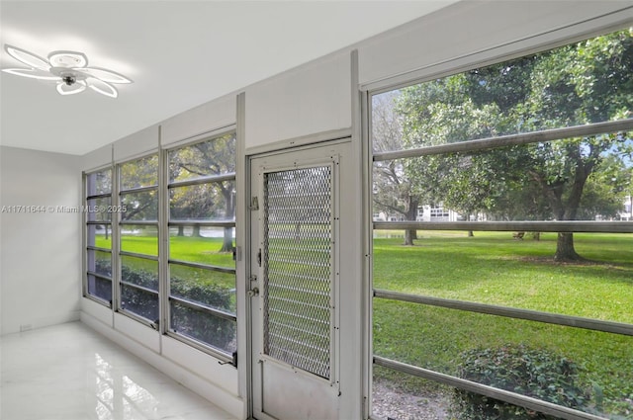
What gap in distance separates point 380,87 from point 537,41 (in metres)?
0.80

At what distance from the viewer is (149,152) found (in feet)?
13.4

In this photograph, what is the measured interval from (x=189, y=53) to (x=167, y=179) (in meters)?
1.94

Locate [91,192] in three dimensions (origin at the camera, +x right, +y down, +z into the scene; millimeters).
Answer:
(-3622, -287, 5648)

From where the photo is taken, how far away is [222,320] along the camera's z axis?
3176 mm

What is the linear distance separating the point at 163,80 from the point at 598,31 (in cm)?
263

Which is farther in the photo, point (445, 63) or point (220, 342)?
point (220, 342)

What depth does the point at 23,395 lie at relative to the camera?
3.24 metres

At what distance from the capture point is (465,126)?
1795mm

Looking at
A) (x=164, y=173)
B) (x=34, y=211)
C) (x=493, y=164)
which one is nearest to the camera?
(x=493, y=164)

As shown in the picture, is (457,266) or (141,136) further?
(141,136)

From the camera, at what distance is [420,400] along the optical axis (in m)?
1.94

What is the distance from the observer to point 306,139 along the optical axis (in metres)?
2.40

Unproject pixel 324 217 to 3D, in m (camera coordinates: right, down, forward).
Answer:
(0.06, 0.05, 2.30)

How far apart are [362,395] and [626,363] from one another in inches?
51.0

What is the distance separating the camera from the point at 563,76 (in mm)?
1509

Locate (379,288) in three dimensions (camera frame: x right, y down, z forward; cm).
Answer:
(38, 47, 210)

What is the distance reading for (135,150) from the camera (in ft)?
14.3

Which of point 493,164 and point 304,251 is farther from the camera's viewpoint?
point 304,251

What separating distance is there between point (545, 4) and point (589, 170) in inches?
28.6

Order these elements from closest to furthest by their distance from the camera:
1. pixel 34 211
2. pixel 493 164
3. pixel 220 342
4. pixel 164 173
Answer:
1. pixel 493 164
2. pixel 220 342
3. pixel 164 173
4. pixel 34 211

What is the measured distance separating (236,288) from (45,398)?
6.94 ft

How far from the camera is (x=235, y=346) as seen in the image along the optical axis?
3010mm
